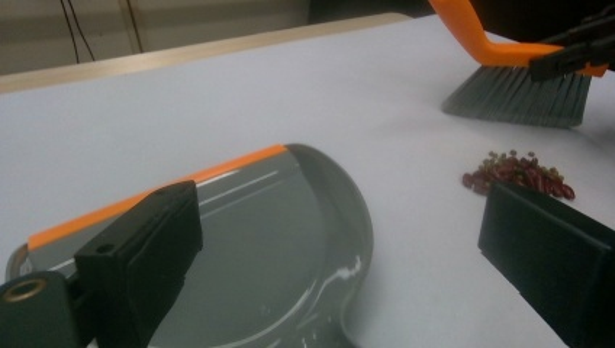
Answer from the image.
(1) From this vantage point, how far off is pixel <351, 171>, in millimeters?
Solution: Roughly 256 millimeters.
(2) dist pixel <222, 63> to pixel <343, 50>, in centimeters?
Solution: approx 17.3 centimeters
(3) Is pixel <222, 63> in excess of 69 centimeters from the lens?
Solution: Nope
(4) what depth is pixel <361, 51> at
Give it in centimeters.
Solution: That's 45.5 centimeters.
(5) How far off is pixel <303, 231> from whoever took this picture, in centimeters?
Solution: Around 20.4 centimeters.
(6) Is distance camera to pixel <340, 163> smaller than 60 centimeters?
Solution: Yep
